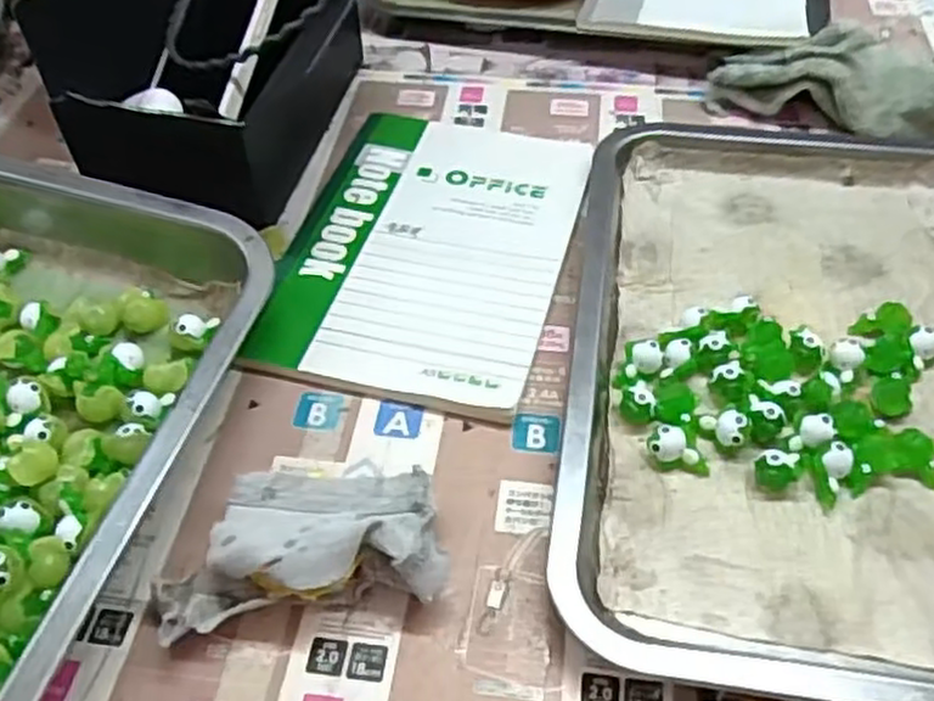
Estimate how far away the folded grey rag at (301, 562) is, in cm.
31.2
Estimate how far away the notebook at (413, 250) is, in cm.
43.9
